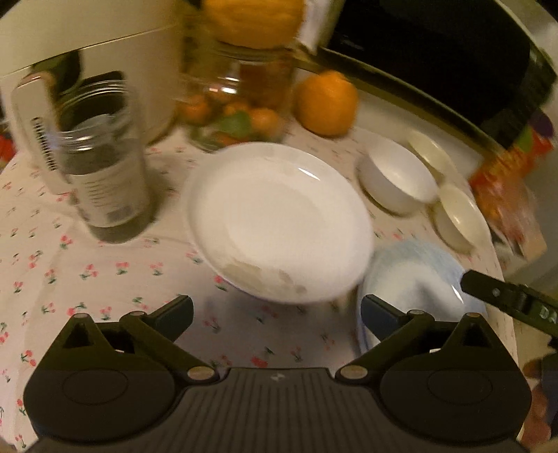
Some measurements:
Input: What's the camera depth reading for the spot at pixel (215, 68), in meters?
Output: 0.219 m
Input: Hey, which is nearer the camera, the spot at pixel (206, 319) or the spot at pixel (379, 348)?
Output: the spot at pixel (379, 348)
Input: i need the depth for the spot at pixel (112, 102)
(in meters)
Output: 0.142 m
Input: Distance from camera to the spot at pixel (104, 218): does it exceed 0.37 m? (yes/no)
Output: no
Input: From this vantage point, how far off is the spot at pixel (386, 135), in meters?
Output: 0.431 m
